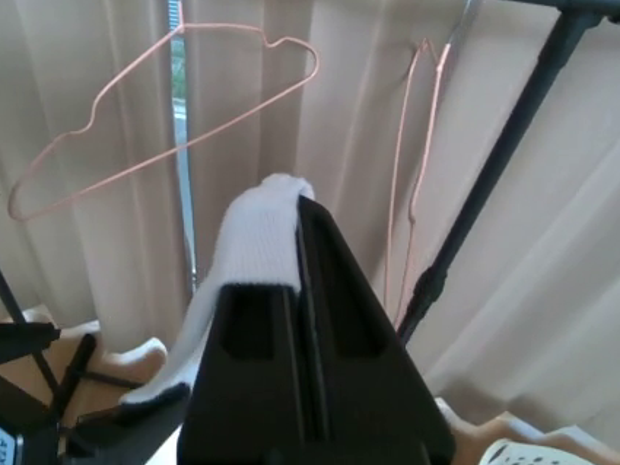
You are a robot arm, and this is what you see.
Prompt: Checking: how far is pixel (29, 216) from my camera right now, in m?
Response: 0.993 m from the camera.

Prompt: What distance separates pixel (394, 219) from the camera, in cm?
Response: 84.4 cm, roughly.

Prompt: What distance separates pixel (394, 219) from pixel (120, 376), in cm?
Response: Just about 94.1 cm.

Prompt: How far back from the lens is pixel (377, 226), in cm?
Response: Pixel (377, 226) sits about 88.1 cm away.

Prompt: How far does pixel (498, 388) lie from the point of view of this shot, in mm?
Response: About 1206 mm.

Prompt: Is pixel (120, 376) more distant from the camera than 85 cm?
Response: Yes.

